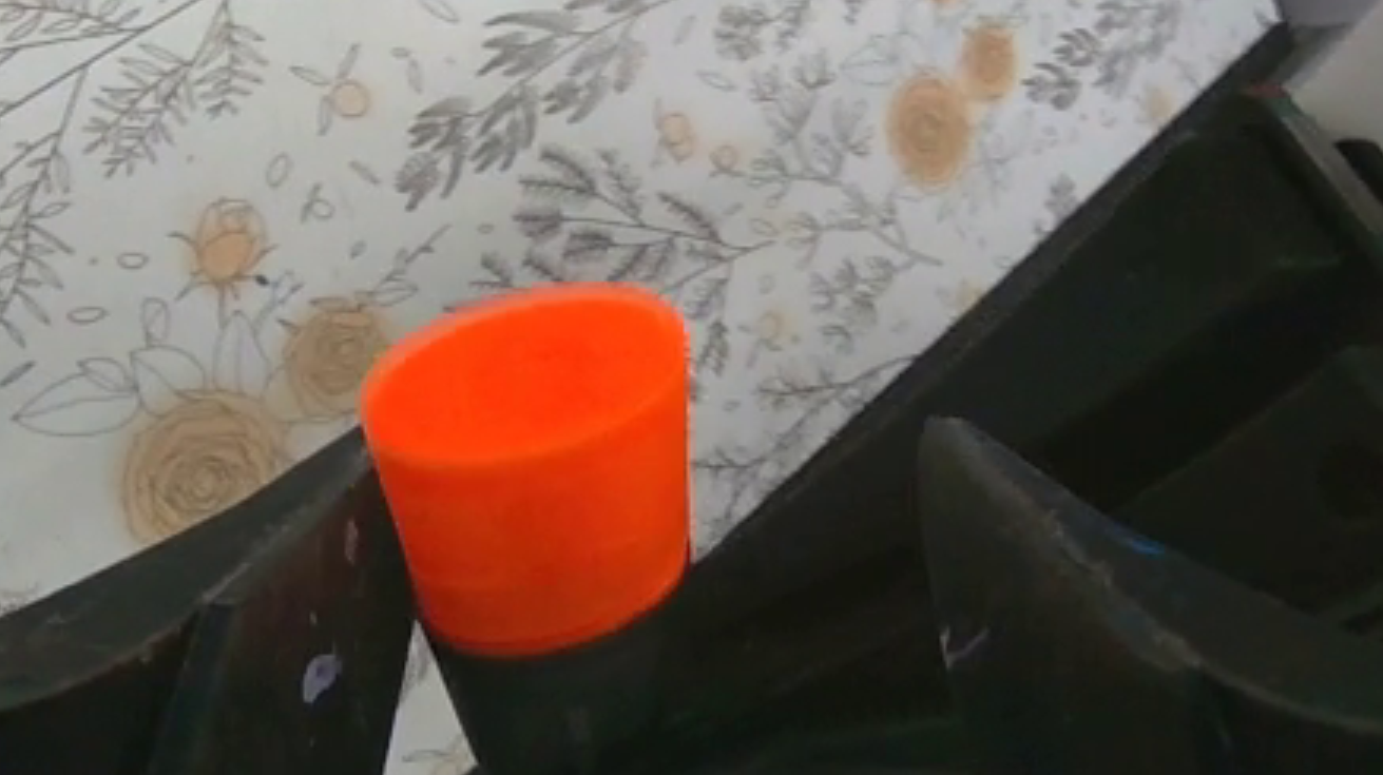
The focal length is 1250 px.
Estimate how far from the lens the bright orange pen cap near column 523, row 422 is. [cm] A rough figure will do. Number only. 10
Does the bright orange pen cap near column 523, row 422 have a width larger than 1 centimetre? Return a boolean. true
